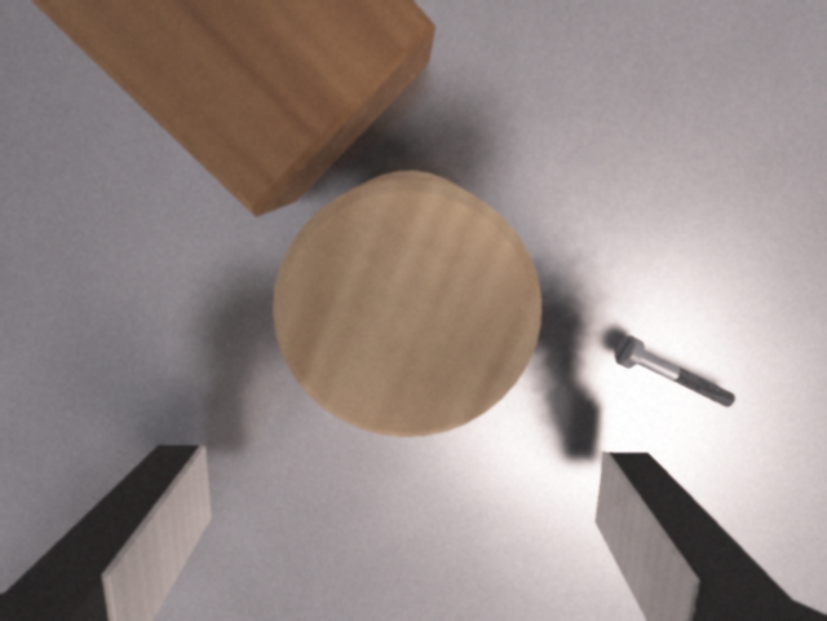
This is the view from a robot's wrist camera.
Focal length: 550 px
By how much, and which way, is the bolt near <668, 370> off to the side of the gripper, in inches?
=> right by 1.8 in
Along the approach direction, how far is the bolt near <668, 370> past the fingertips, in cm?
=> about 0.5 cm
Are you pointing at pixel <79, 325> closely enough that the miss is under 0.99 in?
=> nope
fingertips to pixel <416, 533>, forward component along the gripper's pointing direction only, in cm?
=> about 1.0 cm
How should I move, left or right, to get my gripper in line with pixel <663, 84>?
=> right
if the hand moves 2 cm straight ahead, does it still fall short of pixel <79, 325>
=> nope
